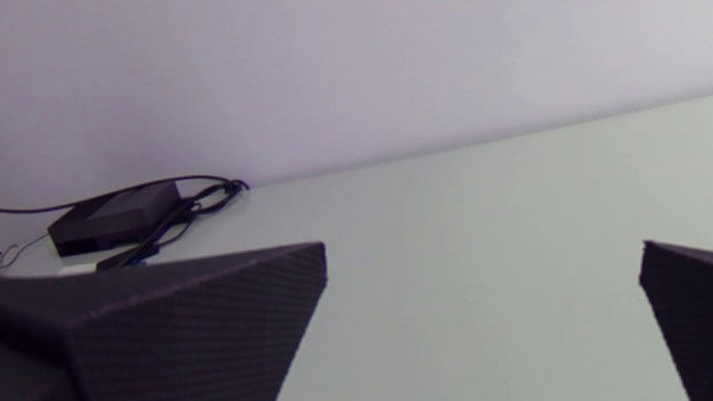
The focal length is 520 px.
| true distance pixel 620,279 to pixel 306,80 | 0.543 meters |
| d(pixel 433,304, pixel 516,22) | 0.437 meters |
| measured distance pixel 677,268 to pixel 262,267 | 0.073 meters |
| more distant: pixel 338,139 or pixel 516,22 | pixel 338,139 |
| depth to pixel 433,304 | 0.424 meters |
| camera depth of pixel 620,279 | 0.363 meters |
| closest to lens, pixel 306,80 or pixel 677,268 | pixel 677,268 |
